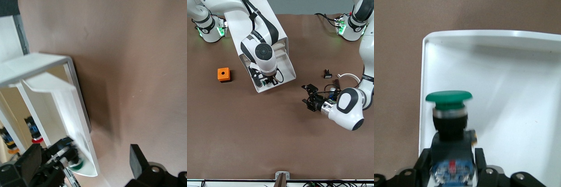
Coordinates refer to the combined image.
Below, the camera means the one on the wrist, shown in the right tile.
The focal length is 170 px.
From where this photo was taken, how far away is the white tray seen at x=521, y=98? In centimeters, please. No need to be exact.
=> ~20 centimetres
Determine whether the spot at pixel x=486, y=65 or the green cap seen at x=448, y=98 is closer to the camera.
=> the green cap seen at x=448, y=98
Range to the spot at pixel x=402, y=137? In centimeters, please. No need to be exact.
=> ~27 centimetres
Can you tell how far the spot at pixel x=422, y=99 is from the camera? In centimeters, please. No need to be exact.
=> ~19 centimetres
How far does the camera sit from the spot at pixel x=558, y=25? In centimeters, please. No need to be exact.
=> ~28 centimetres
